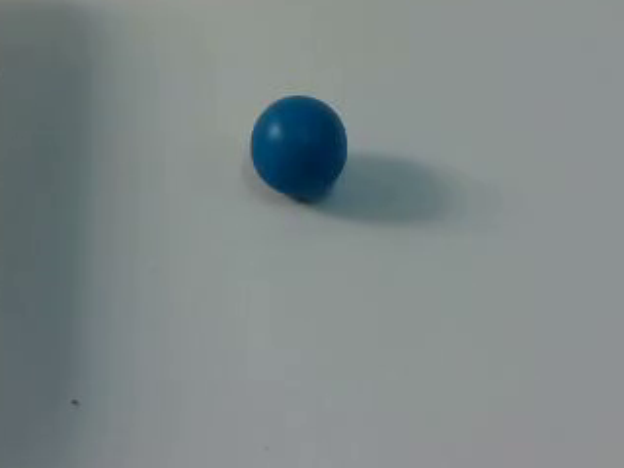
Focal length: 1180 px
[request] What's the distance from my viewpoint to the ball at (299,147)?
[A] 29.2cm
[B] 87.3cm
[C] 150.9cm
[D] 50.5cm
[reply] [D] 50.5cm
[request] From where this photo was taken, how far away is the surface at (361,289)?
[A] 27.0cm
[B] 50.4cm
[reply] [B] 50.4cm
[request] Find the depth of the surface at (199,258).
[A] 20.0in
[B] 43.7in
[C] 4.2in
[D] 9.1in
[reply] [A] 20.0in
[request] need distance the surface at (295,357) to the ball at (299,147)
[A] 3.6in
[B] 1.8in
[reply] [A] 3.6in
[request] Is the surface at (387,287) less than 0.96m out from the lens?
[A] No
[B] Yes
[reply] [B] Yes
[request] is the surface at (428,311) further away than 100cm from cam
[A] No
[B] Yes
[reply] [A] No
